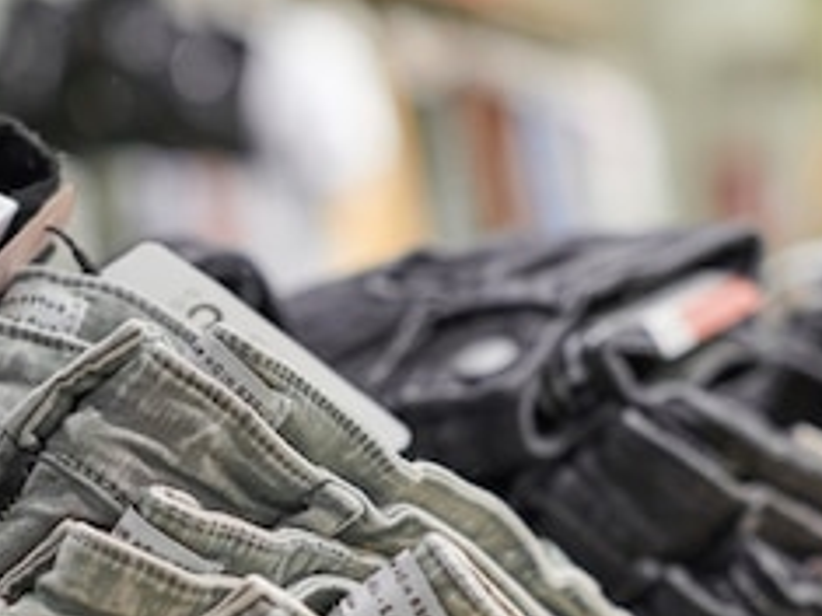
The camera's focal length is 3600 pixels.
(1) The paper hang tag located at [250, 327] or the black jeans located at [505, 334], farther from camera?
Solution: The black jeans.
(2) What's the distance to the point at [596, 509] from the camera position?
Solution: About 114.0 centimetres.
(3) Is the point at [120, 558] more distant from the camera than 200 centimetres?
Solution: No.
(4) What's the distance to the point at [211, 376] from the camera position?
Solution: About 96.1 centimetres.
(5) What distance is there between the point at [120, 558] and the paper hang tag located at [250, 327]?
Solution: About 14.4 centimetres.
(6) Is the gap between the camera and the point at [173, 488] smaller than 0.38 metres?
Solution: No.
